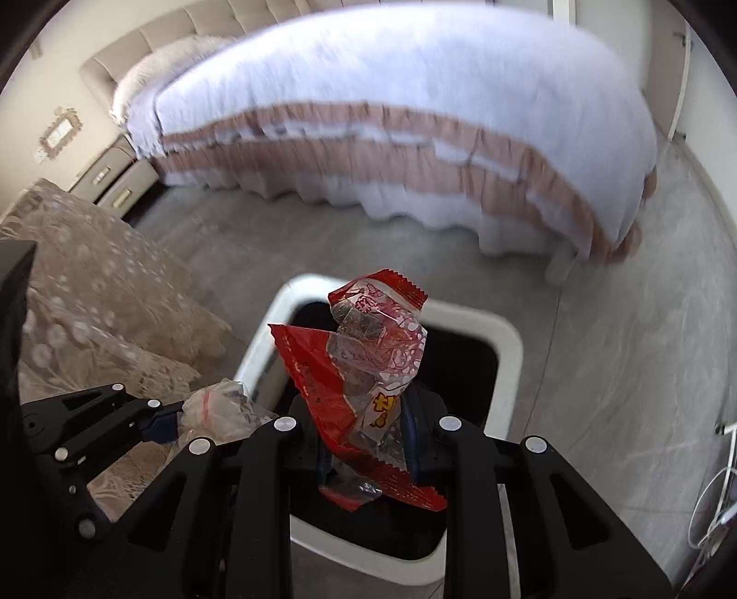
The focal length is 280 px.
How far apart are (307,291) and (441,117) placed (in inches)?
12.56

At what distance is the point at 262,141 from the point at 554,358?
2.617 feet

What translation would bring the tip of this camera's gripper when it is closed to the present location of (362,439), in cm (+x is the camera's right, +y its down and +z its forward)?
(-0.3, 0.9, -4.2)

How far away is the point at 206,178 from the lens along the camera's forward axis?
89.6cm

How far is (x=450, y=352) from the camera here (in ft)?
0.723

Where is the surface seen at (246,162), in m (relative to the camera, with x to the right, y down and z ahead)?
(-0.360, -0.413, 0.709)

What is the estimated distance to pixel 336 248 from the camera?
649 mm

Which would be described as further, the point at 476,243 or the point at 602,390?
the point at 476,243

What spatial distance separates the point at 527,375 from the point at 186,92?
3.609 feet

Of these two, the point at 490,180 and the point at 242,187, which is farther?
the point at 242,187

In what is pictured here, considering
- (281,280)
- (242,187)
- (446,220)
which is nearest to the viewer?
(446,220)

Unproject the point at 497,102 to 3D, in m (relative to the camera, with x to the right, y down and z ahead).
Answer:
(0.167, -0.261, 0.271)

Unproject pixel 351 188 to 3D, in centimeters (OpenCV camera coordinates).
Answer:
(-3.9, -26.0, 61.1)

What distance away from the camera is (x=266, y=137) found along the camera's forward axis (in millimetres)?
564

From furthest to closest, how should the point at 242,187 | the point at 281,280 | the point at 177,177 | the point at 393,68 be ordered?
the point at 177,177 → the point at 242,187 → the point at 281,280 → the point at 393,68

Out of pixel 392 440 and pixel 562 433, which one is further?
pixel 562 433

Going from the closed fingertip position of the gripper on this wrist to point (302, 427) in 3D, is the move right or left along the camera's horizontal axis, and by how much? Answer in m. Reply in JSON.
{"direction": "left", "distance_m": 0.021}

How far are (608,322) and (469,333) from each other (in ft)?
1.583

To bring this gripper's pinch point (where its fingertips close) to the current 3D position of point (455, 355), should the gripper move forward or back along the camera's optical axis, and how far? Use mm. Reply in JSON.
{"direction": "forward", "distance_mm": 90}

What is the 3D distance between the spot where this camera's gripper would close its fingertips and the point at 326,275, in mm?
501

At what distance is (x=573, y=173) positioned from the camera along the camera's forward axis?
260 millimetres

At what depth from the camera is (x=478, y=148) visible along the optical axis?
0.346 m

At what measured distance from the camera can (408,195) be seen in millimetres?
542

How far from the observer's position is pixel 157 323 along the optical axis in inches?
14.29

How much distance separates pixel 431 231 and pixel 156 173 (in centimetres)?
134.5

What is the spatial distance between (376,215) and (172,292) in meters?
0.467

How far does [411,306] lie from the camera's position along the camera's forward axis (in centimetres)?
10.7
